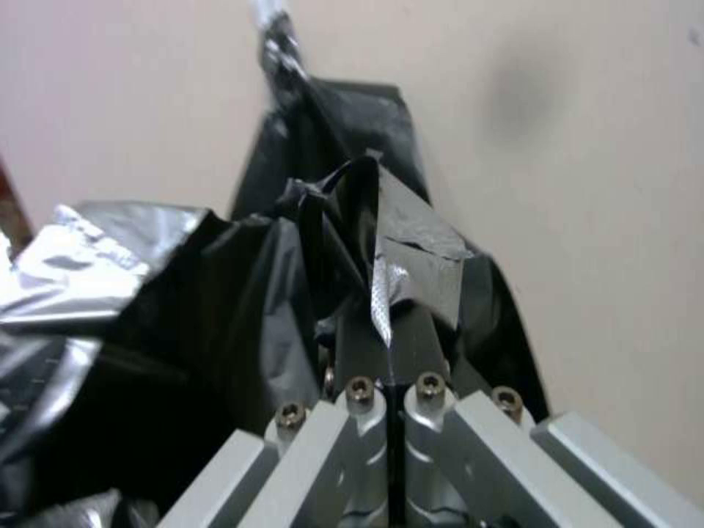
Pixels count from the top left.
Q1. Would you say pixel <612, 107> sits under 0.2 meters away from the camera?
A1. no

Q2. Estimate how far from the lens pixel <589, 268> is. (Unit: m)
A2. 0.430 meters.

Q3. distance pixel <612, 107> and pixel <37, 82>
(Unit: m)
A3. Just about 0.854 meters.

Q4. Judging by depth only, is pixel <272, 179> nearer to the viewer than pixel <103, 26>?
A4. yes

